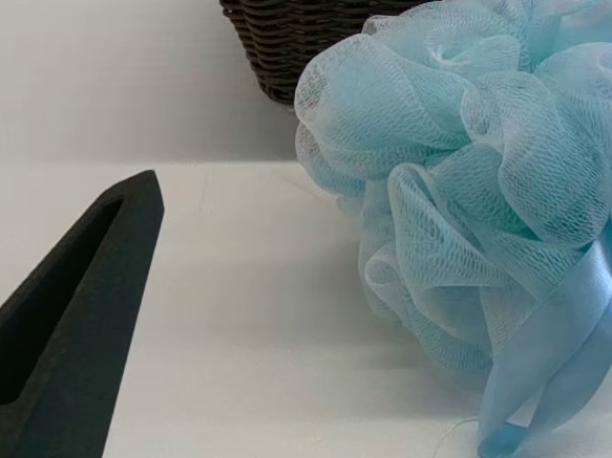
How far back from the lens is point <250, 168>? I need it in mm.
336 millimetres
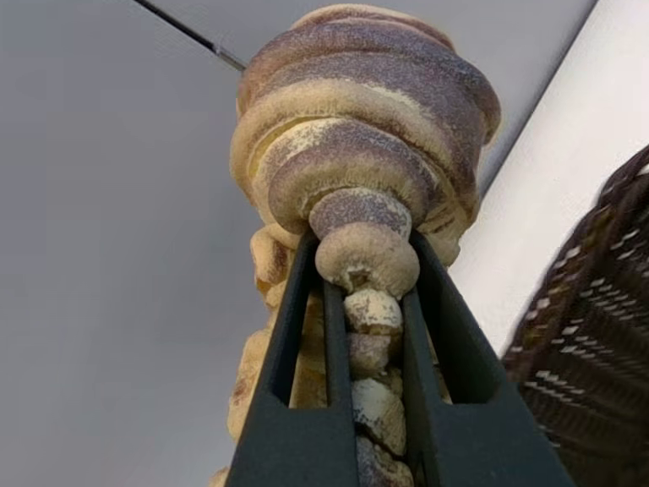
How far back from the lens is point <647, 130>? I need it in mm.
329 millimetres
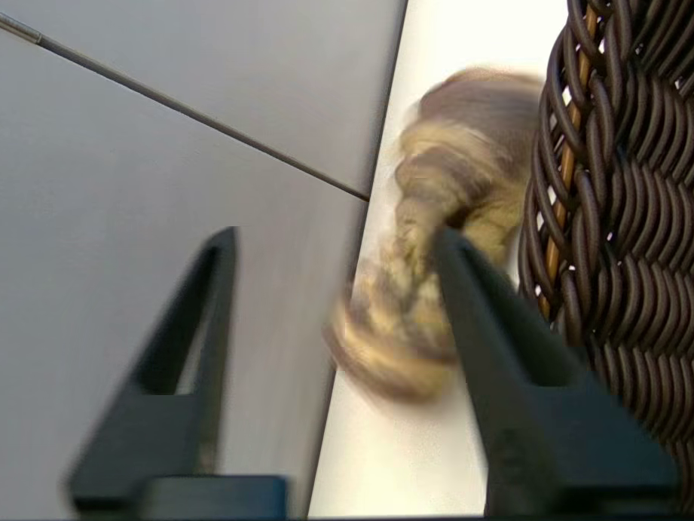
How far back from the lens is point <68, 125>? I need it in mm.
182 millimetres
